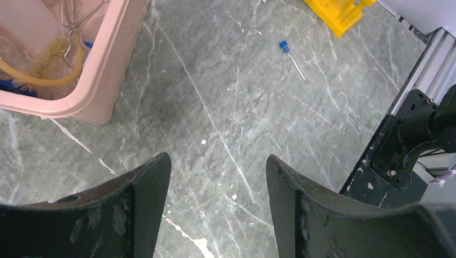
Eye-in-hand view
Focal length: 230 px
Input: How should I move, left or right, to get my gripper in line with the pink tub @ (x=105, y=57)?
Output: left
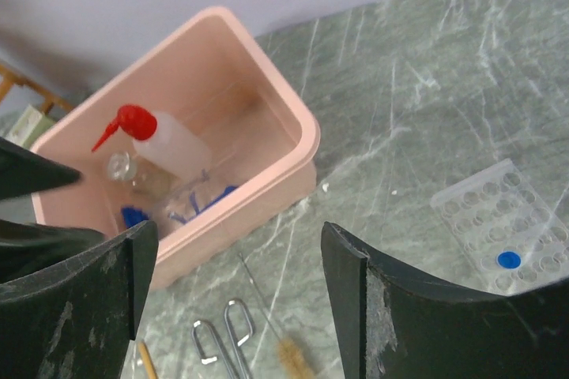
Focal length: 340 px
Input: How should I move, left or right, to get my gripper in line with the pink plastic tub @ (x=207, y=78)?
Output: left
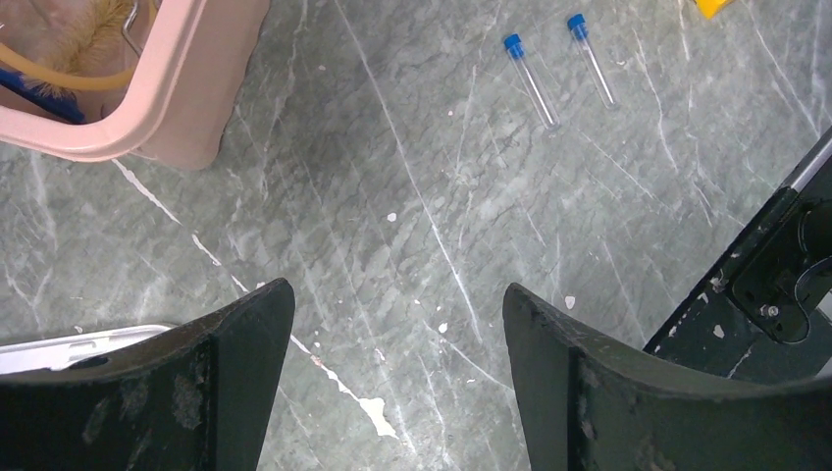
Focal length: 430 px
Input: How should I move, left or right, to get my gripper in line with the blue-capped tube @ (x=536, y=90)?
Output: right
